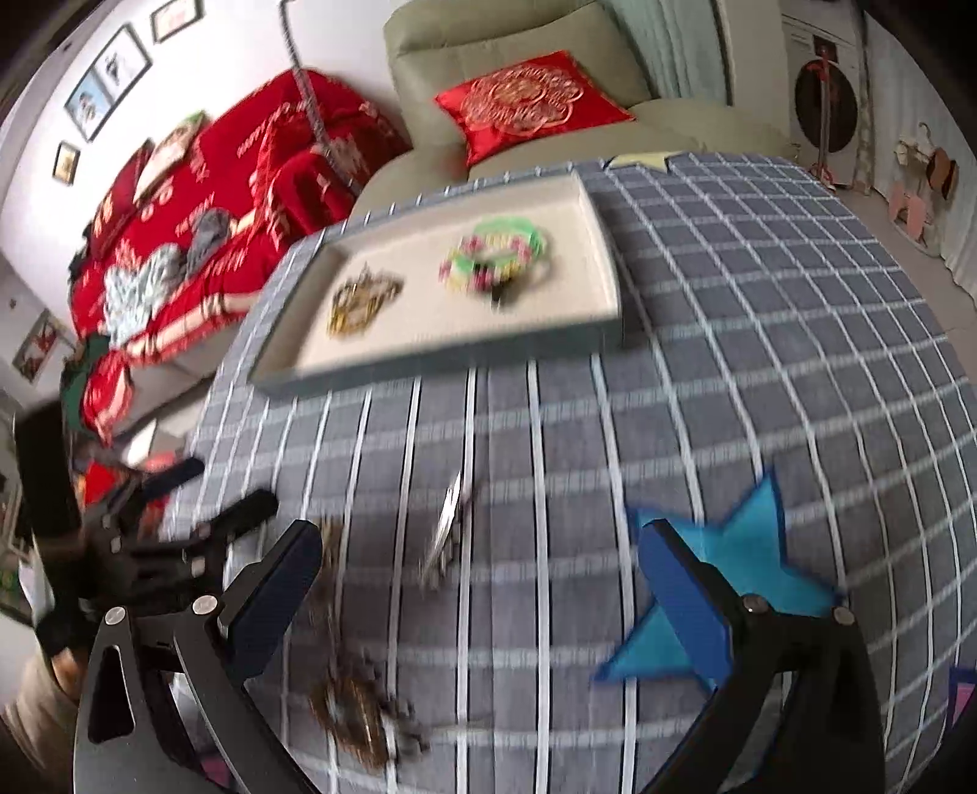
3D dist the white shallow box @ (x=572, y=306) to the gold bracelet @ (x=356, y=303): 187 mm
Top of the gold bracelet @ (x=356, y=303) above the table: 20 mm
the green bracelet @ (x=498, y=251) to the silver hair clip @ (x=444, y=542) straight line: 211 mm
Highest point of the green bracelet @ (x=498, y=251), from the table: 26 mm
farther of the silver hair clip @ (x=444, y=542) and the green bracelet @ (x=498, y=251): the green bracelet
